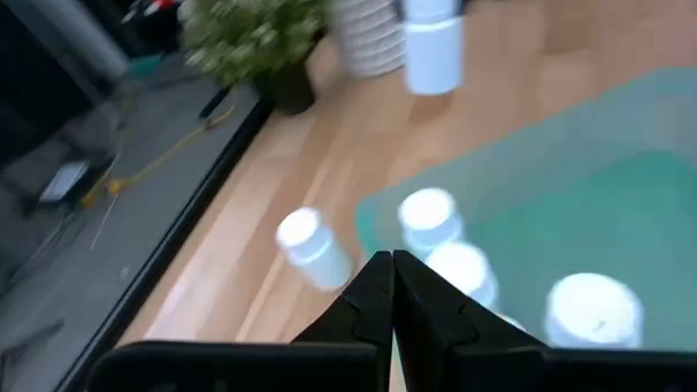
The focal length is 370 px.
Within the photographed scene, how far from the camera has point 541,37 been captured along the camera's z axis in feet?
1.494

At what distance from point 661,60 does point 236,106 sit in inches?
105.98

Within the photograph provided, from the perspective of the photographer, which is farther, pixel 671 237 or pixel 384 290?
pixel 671 237

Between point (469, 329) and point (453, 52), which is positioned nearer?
point (469, 329)

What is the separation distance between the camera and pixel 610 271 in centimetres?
24.6

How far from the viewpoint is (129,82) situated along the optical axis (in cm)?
401.6

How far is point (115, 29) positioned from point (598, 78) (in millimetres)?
4565

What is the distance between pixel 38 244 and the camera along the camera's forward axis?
241.1cm

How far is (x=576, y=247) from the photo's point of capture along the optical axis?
10.45 inches

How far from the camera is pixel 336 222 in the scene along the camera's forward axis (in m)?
0.370

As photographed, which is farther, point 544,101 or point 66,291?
point 66,291

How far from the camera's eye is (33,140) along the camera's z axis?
10.167 feet

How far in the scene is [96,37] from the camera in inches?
145.25

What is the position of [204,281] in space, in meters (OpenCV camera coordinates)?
(-0.149, 0.088, 0.381)

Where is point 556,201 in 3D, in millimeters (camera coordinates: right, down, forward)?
(165, 5, 296)

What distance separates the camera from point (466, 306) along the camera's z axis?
2.76 inches

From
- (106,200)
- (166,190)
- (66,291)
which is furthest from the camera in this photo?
(106,200)

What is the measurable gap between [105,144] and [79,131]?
20.48 inches

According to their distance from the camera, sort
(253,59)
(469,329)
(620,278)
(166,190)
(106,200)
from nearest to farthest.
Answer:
(469,329)
(620,278)
(253,59)
(166,190)
(106,200)

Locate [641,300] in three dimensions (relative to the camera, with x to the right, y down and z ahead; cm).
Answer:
(18.1, 6.5, 22.8)

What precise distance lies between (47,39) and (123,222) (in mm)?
2251

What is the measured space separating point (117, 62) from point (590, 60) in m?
4.579

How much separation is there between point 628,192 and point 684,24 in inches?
9.17
